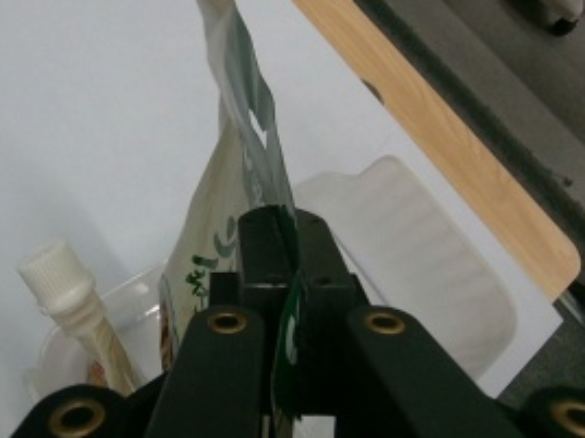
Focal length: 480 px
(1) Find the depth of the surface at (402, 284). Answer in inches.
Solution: 13.4 inches.
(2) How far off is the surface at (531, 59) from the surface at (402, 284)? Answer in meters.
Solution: 1.512 meters.
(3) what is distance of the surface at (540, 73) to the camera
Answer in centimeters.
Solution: 156.7 centimeters.
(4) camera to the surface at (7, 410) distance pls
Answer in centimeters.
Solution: 24.7 centimeters.
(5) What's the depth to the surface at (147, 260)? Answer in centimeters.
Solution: 30.9 centimeters.
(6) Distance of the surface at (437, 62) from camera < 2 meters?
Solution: Yes.
